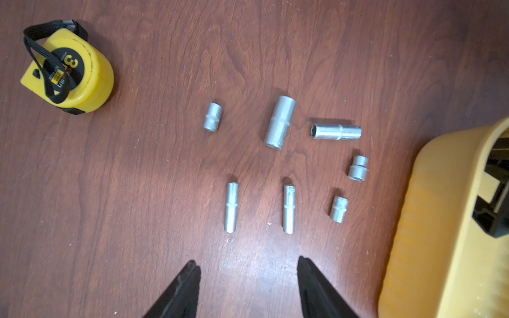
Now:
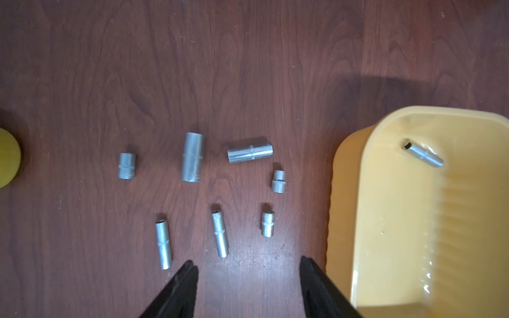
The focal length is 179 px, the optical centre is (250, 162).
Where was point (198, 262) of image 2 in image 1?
[258, 235]
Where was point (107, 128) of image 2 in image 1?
[198, 77]
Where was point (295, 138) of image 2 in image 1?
[379, 129]
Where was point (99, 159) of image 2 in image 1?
[184, 106]
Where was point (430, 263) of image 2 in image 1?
[494, 290]
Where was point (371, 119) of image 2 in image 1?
[458, 126]
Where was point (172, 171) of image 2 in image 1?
[252, 134]
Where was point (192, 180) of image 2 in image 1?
[277, 145]
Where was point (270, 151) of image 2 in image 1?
[358, 134]
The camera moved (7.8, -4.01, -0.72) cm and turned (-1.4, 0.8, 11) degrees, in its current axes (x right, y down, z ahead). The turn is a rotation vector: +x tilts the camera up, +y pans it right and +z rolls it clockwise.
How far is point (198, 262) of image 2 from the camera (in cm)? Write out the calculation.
Match in image 1: (258, 235)
Lens distortion: small, but non-square pixels can throw off triangulation
Depth by eye ≈ 19.9 cm
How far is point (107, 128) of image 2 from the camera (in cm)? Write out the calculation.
Match in image 1: (198, 77)
Lens distortion: small
With the camera's turn undone = (198, 77) rotated by (1.4, -0.8, -11) degrees = (179, 83)
Disparity in x = 179 − 107 = 72 px
Pixels from centre = 179 − 250 = -71 px
Depth = (focal length × move right − pixels from centre × move ahead) ÷ disparity = (179 × 7.8 − (-71) × (-0.72)) ÷ 72 = (1396.2 − 51.12) ÷ 72 = 1345.08 ÷ 72 = 18.7 cm
